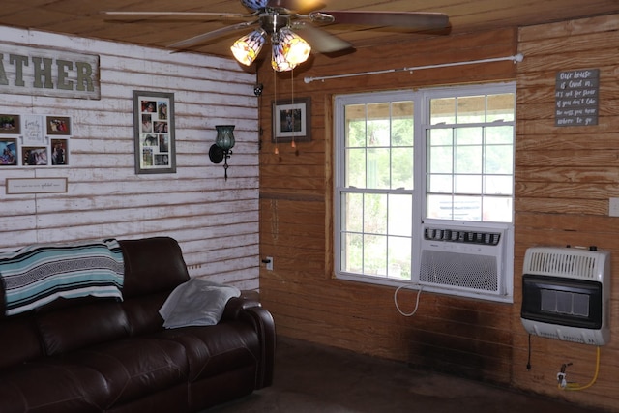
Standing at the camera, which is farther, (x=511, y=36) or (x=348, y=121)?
(x=348, y=121)

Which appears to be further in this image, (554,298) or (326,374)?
(326,374)

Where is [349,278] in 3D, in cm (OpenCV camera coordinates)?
(33, 58, 538)

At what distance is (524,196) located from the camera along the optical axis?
438cm

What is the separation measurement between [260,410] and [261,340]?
44cm

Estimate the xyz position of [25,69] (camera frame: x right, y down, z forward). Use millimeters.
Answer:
(-1861, -900, 4344)

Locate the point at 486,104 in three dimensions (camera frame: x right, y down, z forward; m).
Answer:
(1.23, -0.71, 4.60)

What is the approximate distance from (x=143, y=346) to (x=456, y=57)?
2834mm

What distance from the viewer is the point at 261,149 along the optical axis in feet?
19.4

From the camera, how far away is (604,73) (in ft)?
13.1

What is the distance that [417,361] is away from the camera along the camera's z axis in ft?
16.3

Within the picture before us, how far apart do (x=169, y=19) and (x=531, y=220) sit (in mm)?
2642

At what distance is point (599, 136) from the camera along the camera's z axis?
405cm

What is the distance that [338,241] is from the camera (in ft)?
17.9

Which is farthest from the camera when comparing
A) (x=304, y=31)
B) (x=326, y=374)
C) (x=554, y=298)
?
(x=326, y=374)

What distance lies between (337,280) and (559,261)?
191 centimetres

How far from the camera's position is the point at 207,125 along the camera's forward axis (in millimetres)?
5527

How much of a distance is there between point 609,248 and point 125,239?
3350 millimetres

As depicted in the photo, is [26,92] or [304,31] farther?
[26,92]

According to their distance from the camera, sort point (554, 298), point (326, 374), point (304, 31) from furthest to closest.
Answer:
point (326, 374) > point (554, 298) > point (304, 31)

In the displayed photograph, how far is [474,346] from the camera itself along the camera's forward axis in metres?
4.67

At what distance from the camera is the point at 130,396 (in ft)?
11.8

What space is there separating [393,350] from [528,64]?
2316 millimetres
